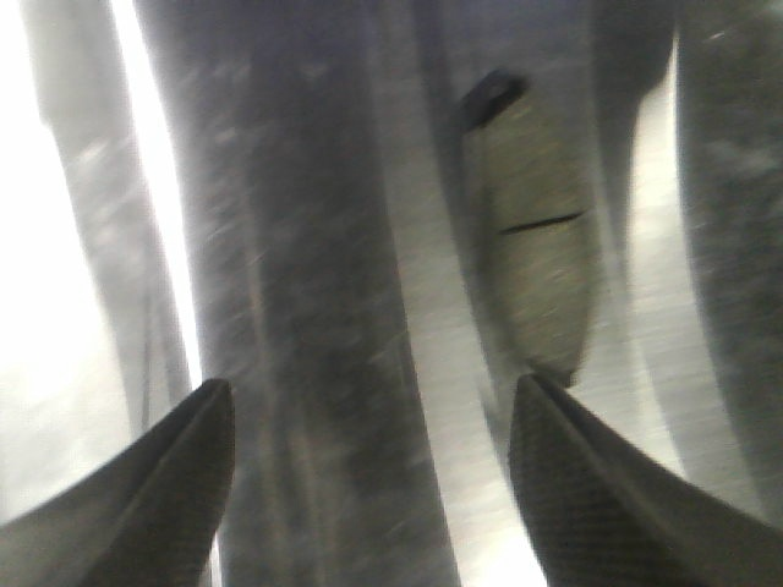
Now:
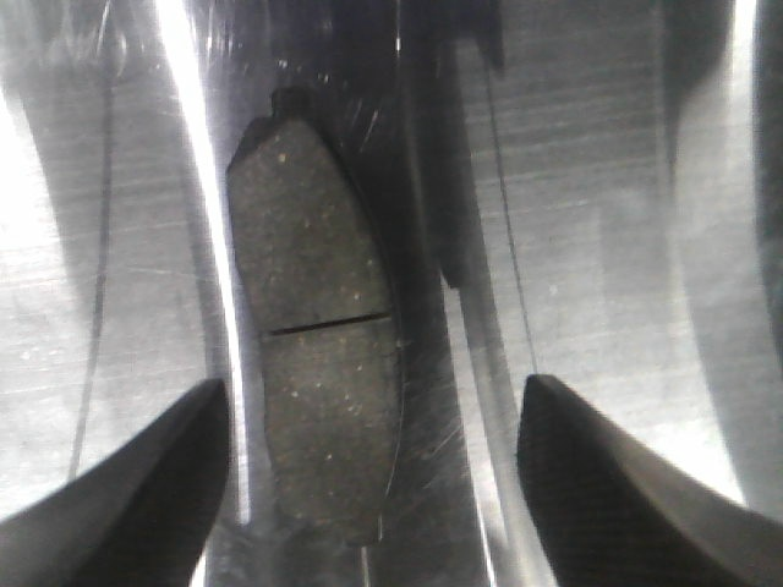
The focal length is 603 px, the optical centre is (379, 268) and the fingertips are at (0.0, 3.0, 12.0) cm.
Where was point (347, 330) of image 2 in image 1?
[558, 227]
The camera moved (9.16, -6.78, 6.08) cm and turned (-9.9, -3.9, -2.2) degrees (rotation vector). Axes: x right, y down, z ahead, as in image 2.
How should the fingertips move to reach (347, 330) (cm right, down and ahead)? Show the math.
Same point in image 1: (558, 227)
Lens distortion: small
Corrected for the turn = (558, 227) rotated by (9.9, 3.9, 2.2) degrees = (613, 126)
Parallax in x = 613 - 347 = 266 px
Pixels from centre = 613 - 379 = 234 px
Depth = (focal length * move right - pixels from centre * move ahead) / parallax = (603 * 9.16 - 234 * 6.08) / 266 = (5523.48 - 1422.72) / 266 = 4100.76 / 266 = 15.4 cm
Right of the camera = (x - centre x) * depth / focal length = (347 - 379) * 15.4 / 603 = -0.8 cm
Down from the camera = (y - centre y) * depth / focal length = (330 - 268) * 15.4 / 603 = 1.6 cm
Offset = (right, down, depth) - fingertips = (-0.8, 1.6, 15.4) - (0.0, 3.0, 12.0) = (-0.8, -1.4, 3.4) cm
Would closing now pinch that exact spot? no
